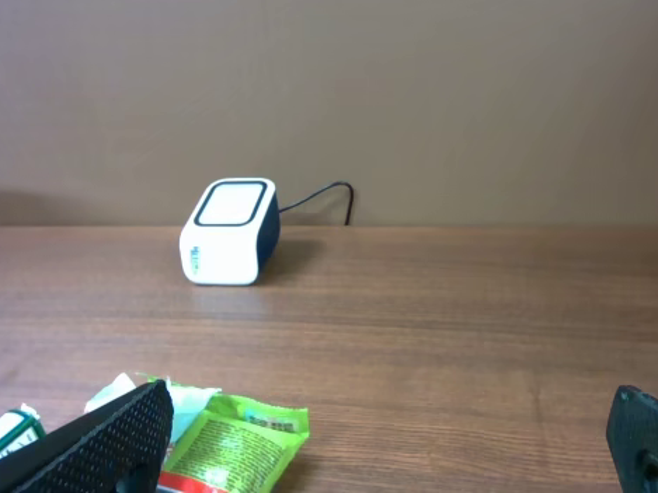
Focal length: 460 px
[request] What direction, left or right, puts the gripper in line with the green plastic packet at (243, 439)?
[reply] Left!
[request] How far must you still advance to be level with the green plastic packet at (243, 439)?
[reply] Roughly 122 millimeters ahead of the tips.
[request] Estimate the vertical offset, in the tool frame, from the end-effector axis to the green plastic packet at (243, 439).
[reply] Go 148 millimeters down.
